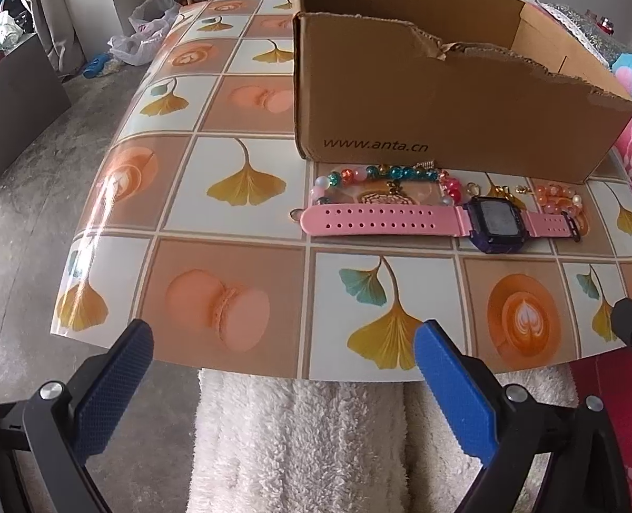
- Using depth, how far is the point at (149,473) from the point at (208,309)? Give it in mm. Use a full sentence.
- The point at (149,473) and the point at (208,309) sit about 544 mm from each other.
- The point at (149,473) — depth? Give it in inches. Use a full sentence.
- The camera sees the point at (149,473) at a depth of 17.9 in.
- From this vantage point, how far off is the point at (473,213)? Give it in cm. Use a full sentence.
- In camera coordinates, the point at (473,213) has a depth of 19.6 cm.
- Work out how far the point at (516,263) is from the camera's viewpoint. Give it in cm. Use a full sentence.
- In camera coordinates, the point at (516,263) has a depth of 19.7 cm.
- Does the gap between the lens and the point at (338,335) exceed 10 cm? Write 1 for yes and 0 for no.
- 1
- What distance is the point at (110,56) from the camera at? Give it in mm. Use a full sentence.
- The point at (110,56) is at a depth of 1070 mm.
